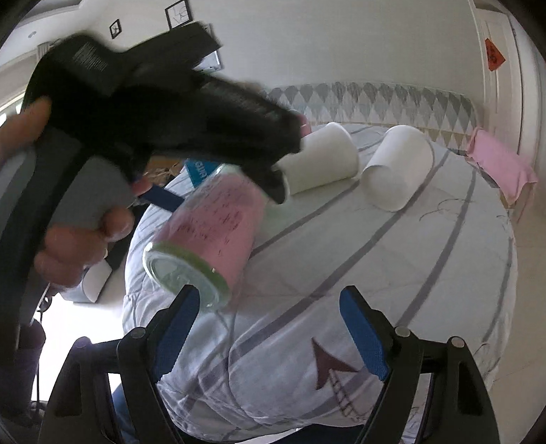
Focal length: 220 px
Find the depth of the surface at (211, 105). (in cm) Roughly 7.0 cm
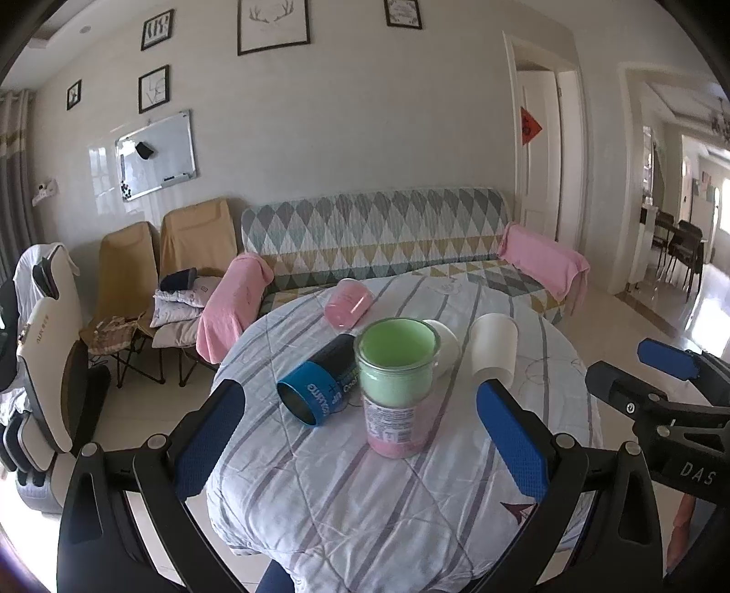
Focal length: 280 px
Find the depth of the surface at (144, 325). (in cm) Roughly 112.1 cm
